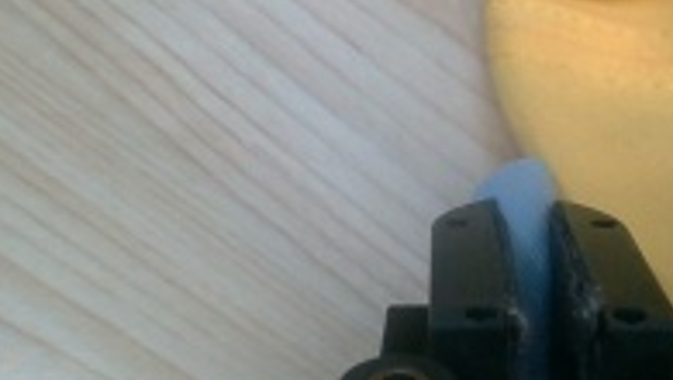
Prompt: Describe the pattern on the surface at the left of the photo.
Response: It has a pale wood-grain pattern with streaks running diagonally.

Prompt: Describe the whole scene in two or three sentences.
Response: A black two-fingered gripper holds a light blue object with a rounded end above a pale wood-grain surface. A yellow item with a curved edge is partly visible on the right side. The picture is somewhat blurry.

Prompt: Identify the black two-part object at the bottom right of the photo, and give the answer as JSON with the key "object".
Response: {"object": "robot gripper fingers"}

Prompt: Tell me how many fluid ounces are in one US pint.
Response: One US pint contains 16 US fluid ounces.

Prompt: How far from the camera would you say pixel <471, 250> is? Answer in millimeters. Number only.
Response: 91

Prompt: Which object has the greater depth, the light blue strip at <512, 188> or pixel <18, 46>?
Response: pixel <18, 46>

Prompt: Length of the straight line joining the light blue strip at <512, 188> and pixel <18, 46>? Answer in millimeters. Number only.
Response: 105

